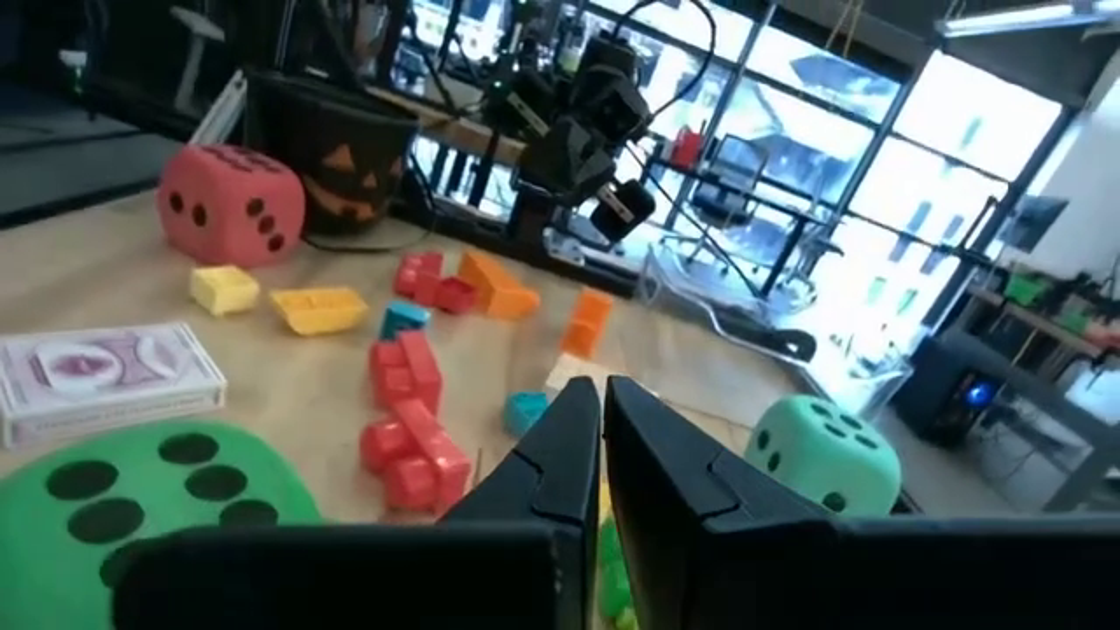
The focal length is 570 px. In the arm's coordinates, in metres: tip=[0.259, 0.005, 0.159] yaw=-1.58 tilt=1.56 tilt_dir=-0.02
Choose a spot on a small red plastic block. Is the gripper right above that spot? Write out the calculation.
Small red plastic block: pixel (410, 475)
Spot straight below the gripper: below the image
Gap right in the image ~ -0.040 m
Gap up in the image ~ 0.148 m
Image right, in the arm's axes = (cos(yaw), sin(yaw)) = (cos(-1.58), sin(-1.58)) = (-0.009, -1.000)
Image up, in the arm's axes = (-sin(yaw), cos(yaw)) = (1.000, -0.009)
Move = gap right * image right + gap up * image up = -0.040 * (-0.009, -1.000) + 0.148 * (1.000, -0.009) = (0.148, 0.039) m
New position = tip + move = (0.259, 0.005) + (0.148, 0.039) = (0.407, 0.044) m
Distance to move = sqrt(0.148**2 + 0.039**2) = 0.153 m
Lined up (within 0.02 m)? 0.153 >= 0.02, so no
